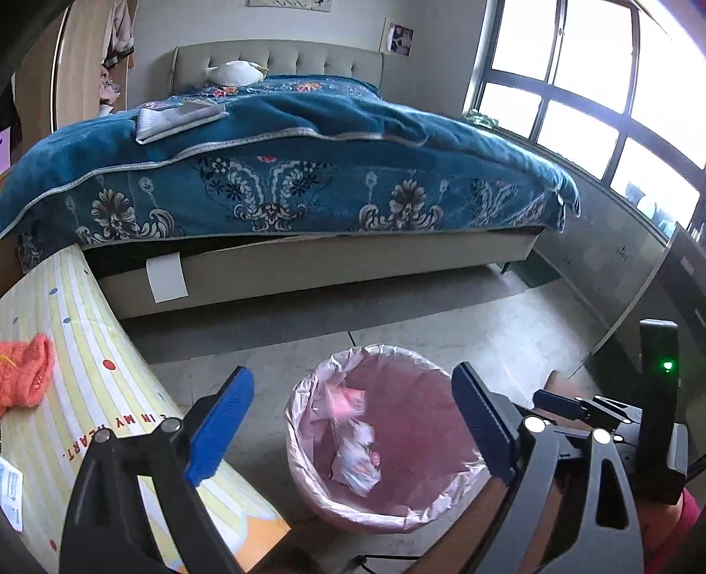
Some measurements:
How far off is the spot at pixel (291, 339) from whoever took this picture? No need to be exact. Tell me briefly.
=> Looks like 72 cm.
Relative to the camera, is the spot at pixel (399, 388) nearer than the crumpled white-and-pink wrapper seen at (358, 459)? Answer yes or no.
=> no
Compute the depth of the thin pink plastic bag seen at (309, 398) in camera coordinates. No need to be exact. Tell me briefly.
=> Approximately 33 cm.
Which is closest to the camera between the spot at pixel (451, 354) and the spot at pixel (322, 275)? Tell me briefly.
=> It's the spot at pixel (322, 275).
Of the two, the spot at pixel (140, 254) and the spot at pixel (505, 221), which is closest to the camera? Tell me briefly.
=> The spot at pixel (140, 254), by the look of it.
Say the depth of the spot at pixel (314, 180). No need to be exact. Tell me briefly.
=> It's roughly 45 cm from the lens.
